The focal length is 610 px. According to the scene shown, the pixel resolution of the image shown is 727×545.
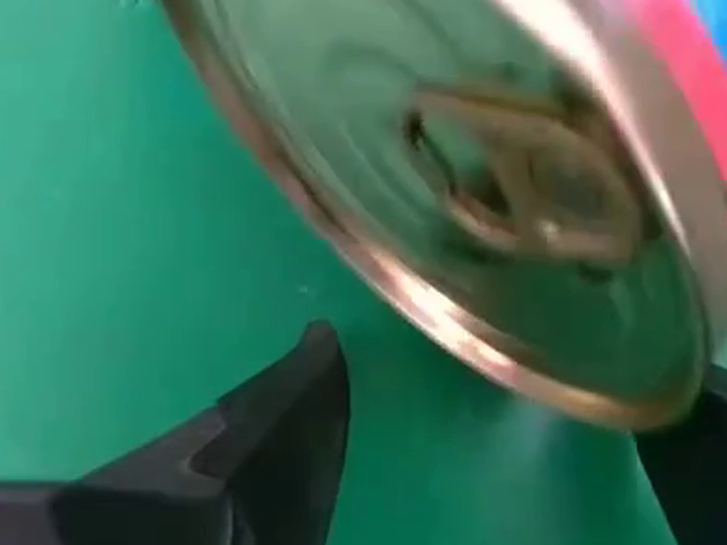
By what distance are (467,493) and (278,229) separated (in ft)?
0.21

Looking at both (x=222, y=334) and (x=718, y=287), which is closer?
(x=718, y=287)

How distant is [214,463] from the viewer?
6.4 cm

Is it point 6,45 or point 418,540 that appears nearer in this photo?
point 418,540

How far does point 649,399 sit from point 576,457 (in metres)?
0.04

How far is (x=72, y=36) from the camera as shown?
142mm

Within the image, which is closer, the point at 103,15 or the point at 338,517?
the point at 338,517

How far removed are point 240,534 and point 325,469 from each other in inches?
1.06

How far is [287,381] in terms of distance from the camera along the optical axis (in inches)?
3.38

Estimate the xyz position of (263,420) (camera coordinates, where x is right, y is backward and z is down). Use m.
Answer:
(-0.011, -0.073, 0.017)

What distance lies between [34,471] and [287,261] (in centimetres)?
6.0

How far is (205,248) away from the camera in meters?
0.13

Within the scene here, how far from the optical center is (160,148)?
13.4 centimetres

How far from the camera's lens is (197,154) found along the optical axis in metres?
0.13

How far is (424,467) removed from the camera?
0.376 feet

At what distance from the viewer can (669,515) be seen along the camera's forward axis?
0.08 m

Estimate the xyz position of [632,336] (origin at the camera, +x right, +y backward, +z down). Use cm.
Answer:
(3.4, -7.3, 0.8)

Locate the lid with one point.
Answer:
[504,191]
